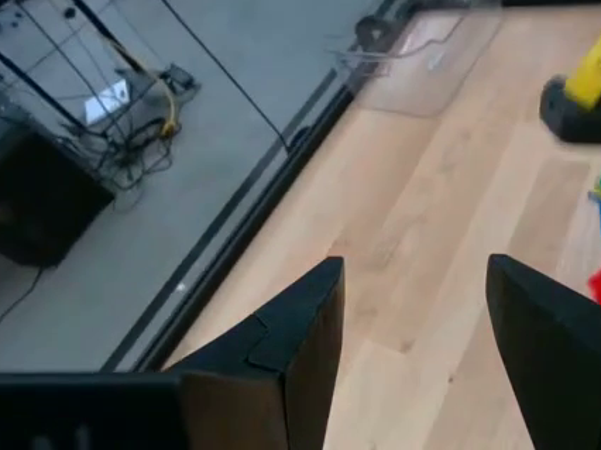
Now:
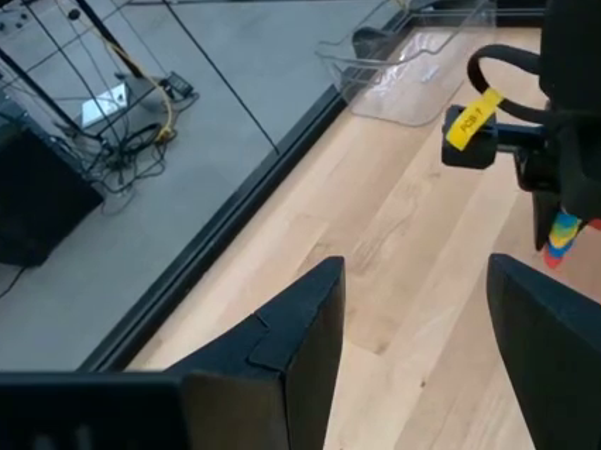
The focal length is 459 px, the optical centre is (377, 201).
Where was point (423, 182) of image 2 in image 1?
[437, 176]
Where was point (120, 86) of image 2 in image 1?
[121, 82]
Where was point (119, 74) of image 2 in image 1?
[118, 69]
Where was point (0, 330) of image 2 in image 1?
[25, 331]
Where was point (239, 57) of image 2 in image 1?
[237, 44]
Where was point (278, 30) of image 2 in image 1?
[275, 14]
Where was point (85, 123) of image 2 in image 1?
[89, 121]
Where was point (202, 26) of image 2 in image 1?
[197, 15]
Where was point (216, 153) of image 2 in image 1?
[222, 144]
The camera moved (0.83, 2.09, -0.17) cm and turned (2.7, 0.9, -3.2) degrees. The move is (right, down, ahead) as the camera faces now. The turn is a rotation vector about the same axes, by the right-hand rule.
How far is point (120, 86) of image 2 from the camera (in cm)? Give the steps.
Same point in image 1: (121, 82)
Lens distortion: small
Corrected for the turn = (121, 82) rotated by (-2.7, -0.9, 3.2) degrees = (121, 90)
Shift in y = 90 − 86 = 4 px, too small to triangulate
Depth ≈ 272.1 cm
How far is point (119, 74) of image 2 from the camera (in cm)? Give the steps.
Same point in image 1: (118, 69)
Lens distortion: small
Corrected for the turn = (118, 69) rotated by (-2.7, -0.9, 3.2) degrees = (119, 77)
Shift in y = 77 − 74 = 3 px, too small to triangulate
Depth ≈ 287.1 cm
